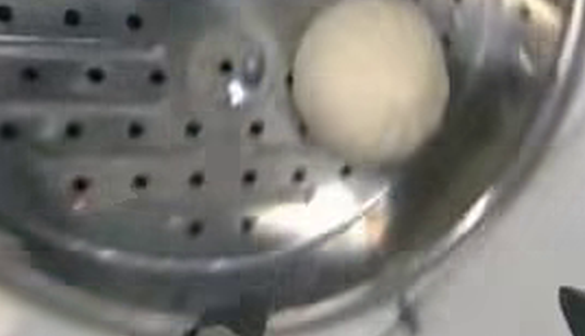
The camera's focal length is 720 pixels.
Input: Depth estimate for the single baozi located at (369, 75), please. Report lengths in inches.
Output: It's roughly 12.3 inches from the lens.
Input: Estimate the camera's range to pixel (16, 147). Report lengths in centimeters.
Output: Approximately 30.4 centimeters.
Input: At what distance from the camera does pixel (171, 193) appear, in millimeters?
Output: Looks like 328 millimeters.
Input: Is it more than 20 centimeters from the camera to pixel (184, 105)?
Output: Yep.
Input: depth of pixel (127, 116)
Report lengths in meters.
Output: Looks like 0.317 meters.
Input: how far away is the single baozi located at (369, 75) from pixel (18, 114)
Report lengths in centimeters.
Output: Just about 14.4 centimeters.
